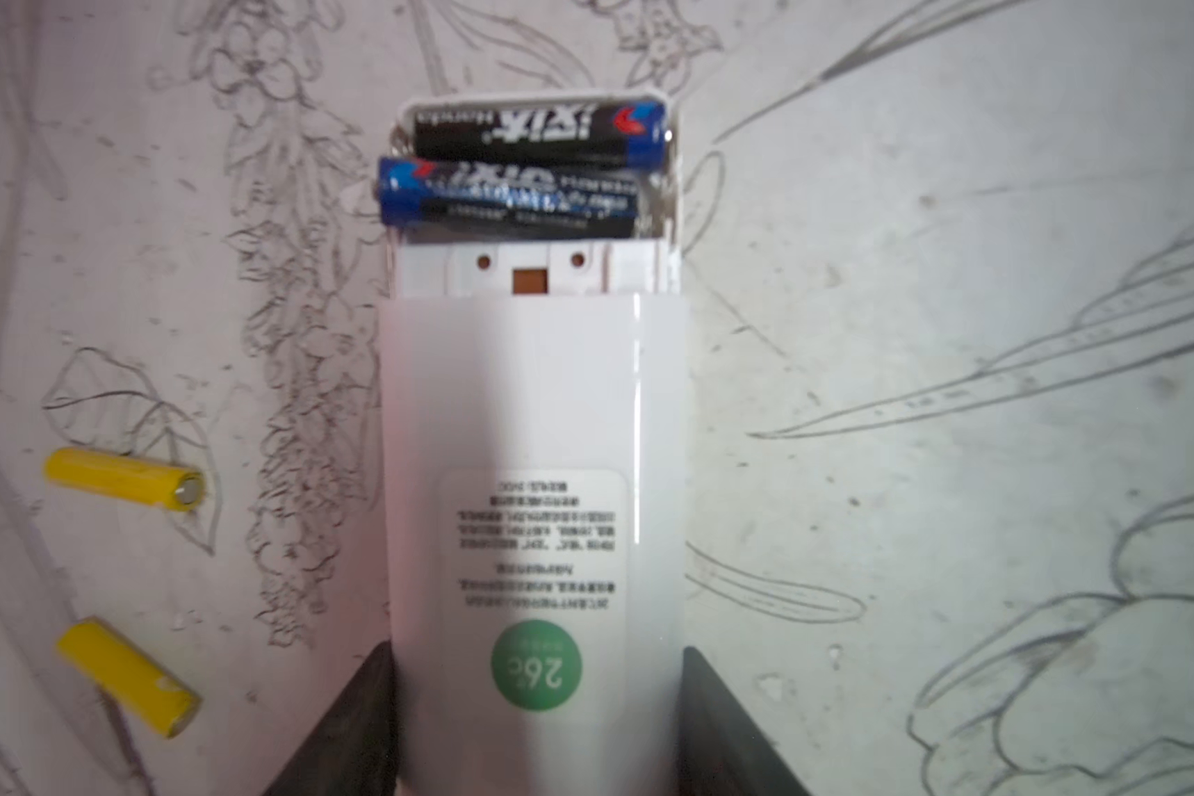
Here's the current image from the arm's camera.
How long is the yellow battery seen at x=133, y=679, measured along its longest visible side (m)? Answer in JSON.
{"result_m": 0.044}
